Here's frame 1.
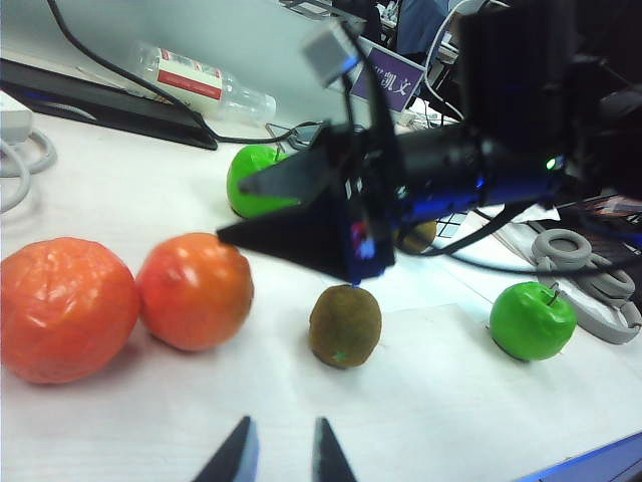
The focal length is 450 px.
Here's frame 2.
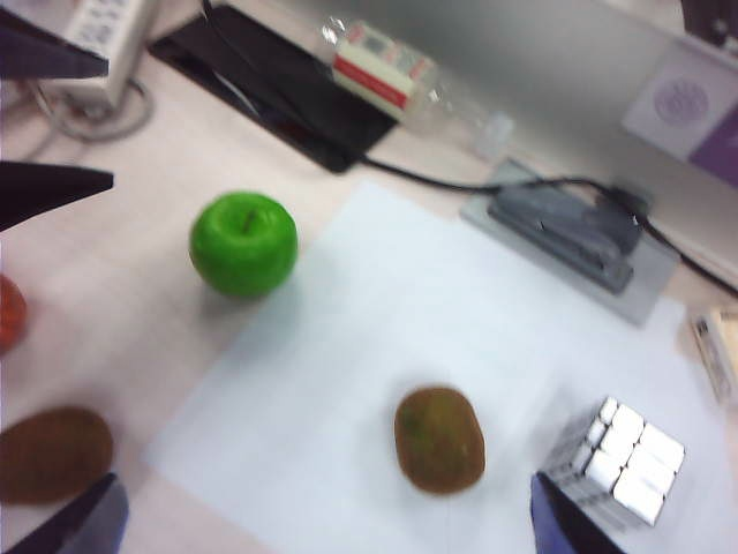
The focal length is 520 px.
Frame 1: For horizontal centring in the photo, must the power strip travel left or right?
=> Right.
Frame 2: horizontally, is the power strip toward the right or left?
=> Left.
